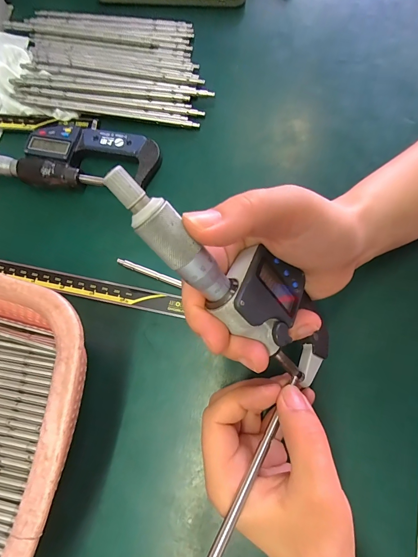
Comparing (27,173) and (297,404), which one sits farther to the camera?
(27,173)

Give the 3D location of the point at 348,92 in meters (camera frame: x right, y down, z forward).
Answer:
(0.128, -0.168, 0.291)

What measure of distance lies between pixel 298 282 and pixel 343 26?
0.290 m

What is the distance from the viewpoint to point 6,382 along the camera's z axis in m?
0.226

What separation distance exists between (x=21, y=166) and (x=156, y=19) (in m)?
0.194

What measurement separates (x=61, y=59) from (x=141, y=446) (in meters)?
0.344

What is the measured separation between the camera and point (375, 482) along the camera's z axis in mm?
202

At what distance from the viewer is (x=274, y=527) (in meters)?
0.141

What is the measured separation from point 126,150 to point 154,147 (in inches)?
0.93

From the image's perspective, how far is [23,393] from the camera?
0.730 ft

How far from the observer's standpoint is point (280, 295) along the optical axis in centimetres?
16.8

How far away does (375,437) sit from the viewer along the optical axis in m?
0.212

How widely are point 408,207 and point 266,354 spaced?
12.5 centimetres

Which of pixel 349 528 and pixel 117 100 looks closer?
pixel 349 528

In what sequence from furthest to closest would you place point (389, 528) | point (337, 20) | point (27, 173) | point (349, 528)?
point (337, 20), point (27, 173), point (389, 528), point (349, 528)

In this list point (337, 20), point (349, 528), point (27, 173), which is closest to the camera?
point (349, 528)

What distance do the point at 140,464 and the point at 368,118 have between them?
0.341 meters

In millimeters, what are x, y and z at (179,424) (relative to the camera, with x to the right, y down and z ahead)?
(-21, 109, 226)

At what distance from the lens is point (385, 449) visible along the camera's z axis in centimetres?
20.9

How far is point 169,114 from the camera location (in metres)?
0.295

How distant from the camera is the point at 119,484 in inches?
8.65

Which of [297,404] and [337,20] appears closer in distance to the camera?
[297,404]

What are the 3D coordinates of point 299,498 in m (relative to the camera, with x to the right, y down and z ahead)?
(0.043, 0.103, 0.137)
